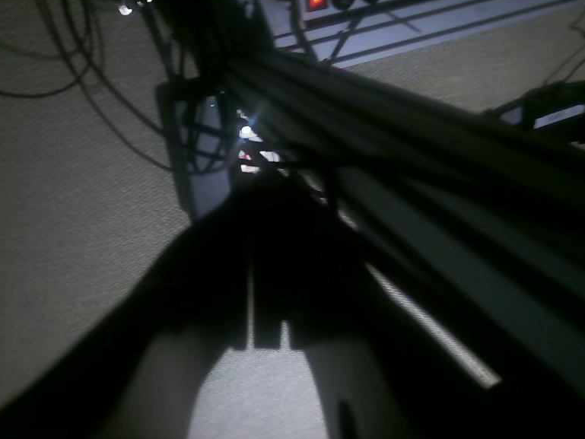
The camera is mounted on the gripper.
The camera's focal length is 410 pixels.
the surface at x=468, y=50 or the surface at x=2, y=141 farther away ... the surface at x=468, y=50
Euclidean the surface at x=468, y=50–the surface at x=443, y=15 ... 10.0 cm
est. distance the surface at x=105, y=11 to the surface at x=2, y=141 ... 22.7 cm
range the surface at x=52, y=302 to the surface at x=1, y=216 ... 16.9 cm
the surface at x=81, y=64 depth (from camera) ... 53.4 cm
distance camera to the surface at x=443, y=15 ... 60.0 cm
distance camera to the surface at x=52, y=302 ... 67.0 cm
